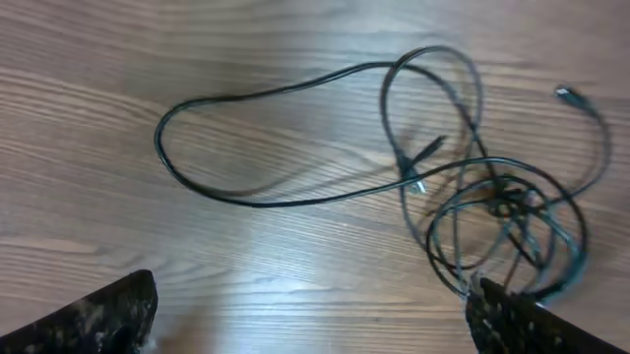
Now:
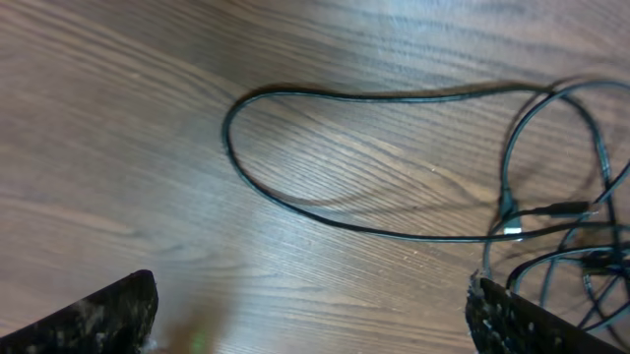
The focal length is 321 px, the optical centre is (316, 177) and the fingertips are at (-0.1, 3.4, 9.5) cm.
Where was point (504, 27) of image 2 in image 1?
[346, 25]
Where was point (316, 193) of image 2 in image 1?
[243, 184]
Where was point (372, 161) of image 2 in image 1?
[281, 147]
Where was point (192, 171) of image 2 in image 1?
[138, 183]
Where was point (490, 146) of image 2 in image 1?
[372, 116]
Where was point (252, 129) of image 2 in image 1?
[179, 138]
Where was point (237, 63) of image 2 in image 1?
[157, 88]
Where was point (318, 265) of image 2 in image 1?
[264, 254]
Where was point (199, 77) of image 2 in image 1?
[131, 103]
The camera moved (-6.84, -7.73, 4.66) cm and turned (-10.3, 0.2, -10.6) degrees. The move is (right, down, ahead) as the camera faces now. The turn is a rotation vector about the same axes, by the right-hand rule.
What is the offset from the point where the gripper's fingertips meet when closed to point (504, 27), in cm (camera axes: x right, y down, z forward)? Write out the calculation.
Match in image 1: (346, 25)
Lens distortion: small
Without the rotation = (346, 25) rotated by (10.3, -0.2, 10.6) degrees = (384, -43)
Parallax in x = 384 - 504 = -120 px
Pixels from centre = 384 - 316 = 68 px
Depth = (focal length × move right - pixels from centre × move ahead) / parallax = (321 × (-6.84) - 68 × 4.66) / (-120) = (-2195.64 - 316.88) / (-120) = -2512.52 / (-120) = 20.9 cm
Right of the camera ≈ 12.4 cm
Down from the camera ≈ -10.0 cm
From the fingertips = (right, down, depth) - fingertips = (12.4, -10.0, 20.9) - (-0.1, 3.4, 9.5) = (12.5, -13.4, 11.4) cm
Between the fingers? no
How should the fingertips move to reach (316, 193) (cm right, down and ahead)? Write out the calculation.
Match in image 1: (243, 184)
Lens distortion: small
Without the rotation = (243, 184) rotated by (10.3, -0.2, 10.6) degrees = (246, 112)
Parallax in y = 112 - 193 = -81 px
Pixels from centre = 112 - 177 = -65 px
Depth = (focal length × move down - pixels from centre × move ahead) / parallax = (321 × (-7.73) - (-65) × 4.66) / (-81) = (-2481.33 - (-302.9)) / (-81) = -2178.43 / (-81) = 26.9 cm
Right of the camera = (x - centre x) × depth / focal length = (316 - 316) × 26.9 / 321 = 0.0 cm
Down from the camera = (y - centre y) × depth / focal length = (193 - 177) × 26.9 / 321 = 1.3 cm
From the fingertips = (right, down, depth) - fingertips = (0.0, 1.3, 26.9) - (-0.1, 3.4, 9.5) = (0.1, -2.1, 17.4) cm
Between the fingers? no
